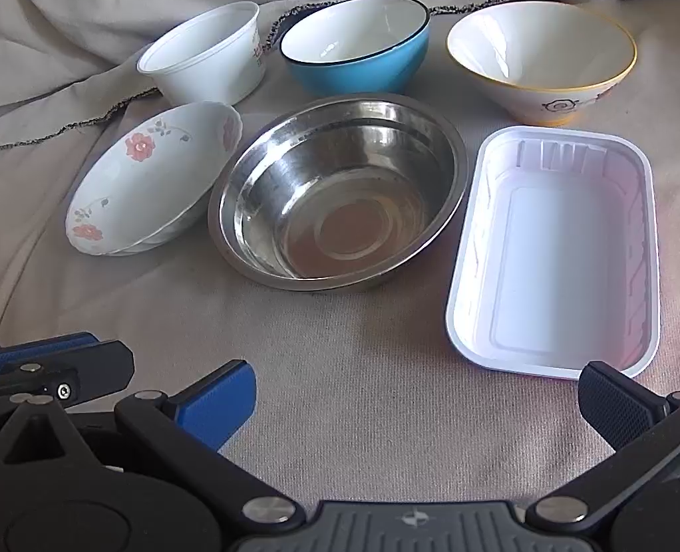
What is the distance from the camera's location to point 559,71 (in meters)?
0.391

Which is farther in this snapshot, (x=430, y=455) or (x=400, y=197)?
(x=400, y=197)

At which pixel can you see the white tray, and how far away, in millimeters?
(553,258), 301 millimeters

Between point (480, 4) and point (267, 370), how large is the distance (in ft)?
1.570

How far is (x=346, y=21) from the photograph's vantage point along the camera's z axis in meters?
0.456

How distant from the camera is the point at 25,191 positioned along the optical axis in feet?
1.877

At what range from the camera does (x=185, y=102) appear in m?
0.491

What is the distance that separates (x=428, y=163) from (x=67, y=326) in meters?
0.329

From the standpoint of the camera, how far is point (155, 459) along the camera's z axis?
0.074 m

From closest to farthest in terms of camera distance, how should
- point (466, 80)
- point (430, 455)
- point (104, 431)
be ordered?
point (104, 431)
point (430, 455)
point (466, 80)

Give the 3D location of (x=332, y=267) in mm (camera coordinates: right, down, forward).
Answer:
(-5, -6, 343)

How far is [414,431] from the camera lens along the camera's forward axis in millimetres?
265

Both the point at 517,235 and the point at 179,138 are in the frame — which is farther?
the point at 179,138

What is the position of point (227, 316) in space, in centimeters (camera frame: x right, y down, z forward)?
(-7.9, 2.8, 34.5)

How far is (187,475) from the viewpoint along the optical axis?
6.8cm

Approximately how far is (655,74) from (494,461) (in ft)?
1.269

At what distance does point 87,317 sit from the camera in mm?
387

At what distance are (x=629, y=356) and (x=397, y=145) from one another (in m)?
0.219
